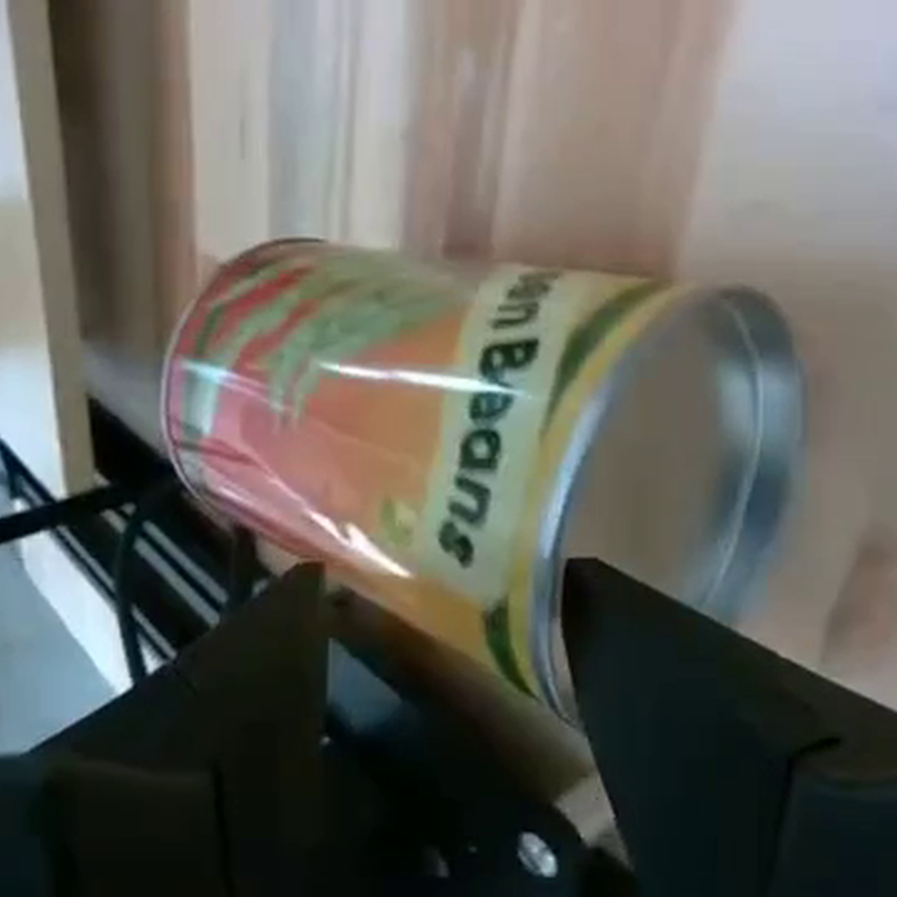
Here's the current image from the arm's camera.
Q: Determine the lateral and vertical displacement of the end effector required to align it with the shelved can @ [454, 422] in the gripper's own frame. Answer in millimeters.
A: right by 2, up by 22
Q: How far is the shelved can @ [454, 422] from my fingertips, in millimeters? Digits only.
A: 24
